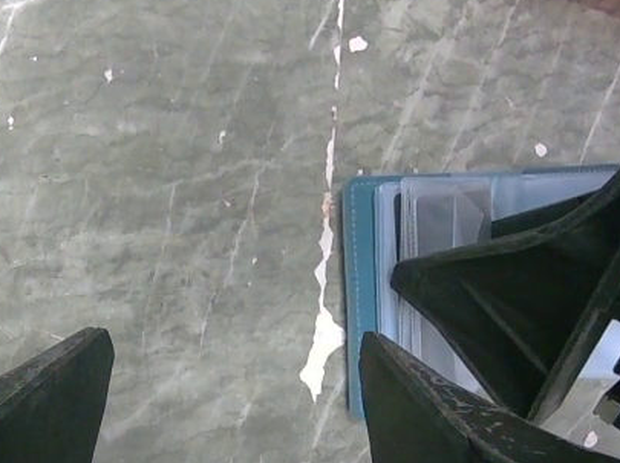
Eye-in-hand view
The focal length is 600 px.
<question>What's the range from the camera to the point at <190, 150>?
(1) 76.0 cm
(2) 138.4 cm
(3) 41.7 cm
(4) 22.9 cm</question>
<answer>4</answer>
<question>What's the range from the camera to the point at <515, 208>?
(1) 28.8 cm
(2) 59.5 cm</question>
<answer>1</answer>
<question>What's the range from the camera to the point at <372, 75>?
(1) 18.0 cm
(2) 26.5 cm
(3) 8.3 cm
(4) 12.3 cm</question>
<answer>2</answer>
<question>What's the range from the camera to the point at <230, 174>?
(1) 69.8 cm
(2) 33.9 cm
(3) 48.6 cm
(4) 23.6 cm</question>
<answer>4</answer>
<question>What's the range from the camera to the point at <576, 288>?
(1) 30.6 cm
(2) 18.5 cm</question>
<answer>2</answer>
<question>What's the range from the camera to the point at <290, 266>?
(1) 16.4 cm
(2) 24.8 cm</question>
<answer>2</answer>
